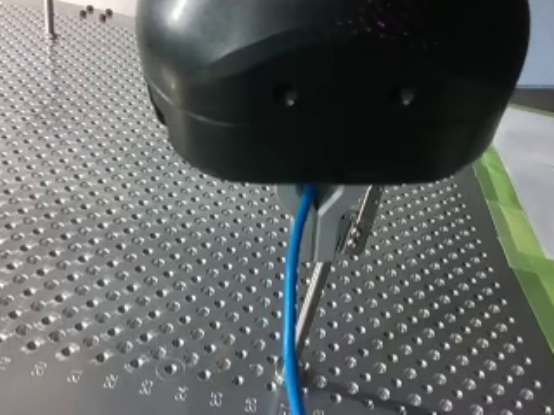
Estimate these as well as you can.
Query: Find the depth of the spot at x=541, y=303.
a. 144.0 cm b. 78.6 cm c. 42.9 cm d. 23.4 cm
Result: c.
Query: How far apart, point to point, are the spot at x=135, y=267 and the spot at x=541, y=303?
a. 32.2 cm b. 16.7 cm
Result: a.
Query: How far is it from the spot at x=246, y=255 over to the spot at x=416, y=237?
a. 16.3 cm b. 24.3 cm
Result: a.
Query: Pick the nearer of the spot at x=239, y=370 and the spot at x=279, y=236.
a. the spot at x=239, y=370 b. the spot at x=279, y=236
Result: a.
Query: which is deeper the spot at x=246, y=255 or the spot at x=416, y=237
a. the spot at x=246, y=255 b. the spot at x=416, y=237
Result: b.
Query: Distance between the spot at x=239, y=370 and the spot at x=279, y=236 please
a. 9.7 cm b. 14.3 cm
Result: b.
Query: What's the range from the camera to the spot at x=135, y=267?
a. 109.6 cm b. 37.3 cm c. 53.4 cm d. 76.5 cm
Result: b.
